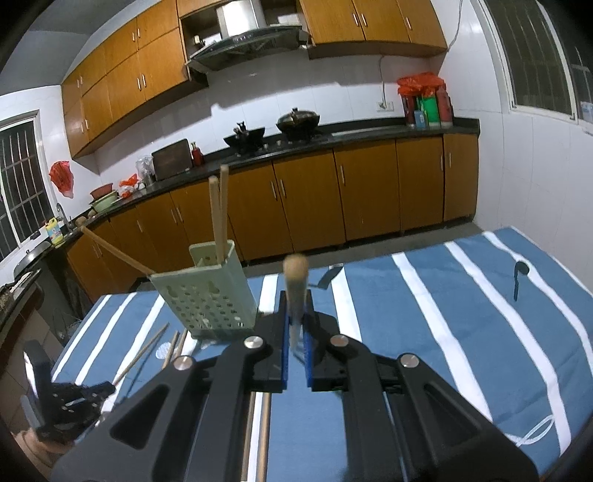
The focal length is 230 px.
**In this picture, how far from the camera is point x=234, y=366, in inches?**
2.5in

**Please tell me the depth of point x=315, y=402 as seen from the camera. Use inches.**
8.5in

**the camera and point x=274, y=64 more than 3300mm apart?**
No

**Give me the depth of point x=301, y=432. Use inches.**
7.2in

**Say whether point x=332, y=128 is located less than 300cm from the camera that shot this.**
Yes

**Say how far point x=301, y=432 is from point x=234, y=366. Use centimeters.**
20.8cm

